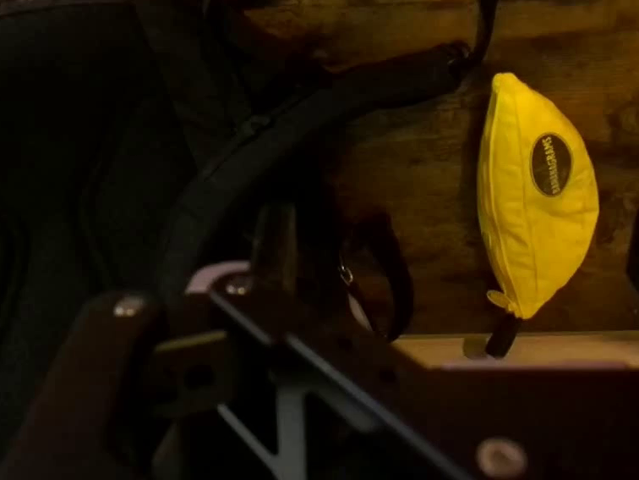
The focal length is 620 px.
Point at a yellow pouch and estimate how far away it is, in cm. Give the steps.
Position in the image: (534, 201)
Opposite edges: (477, 196), (598, 196)
Apparent size = 598 - 477 = 121 px
Real size ~ 9.3 cm
Depth = focal length * real size / apparent size = 620 * 9.3 / 121 = 47.7 cm
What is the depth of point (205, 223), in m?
0.367
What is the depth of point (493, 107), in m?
0.458
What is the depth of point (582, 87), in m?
0.485
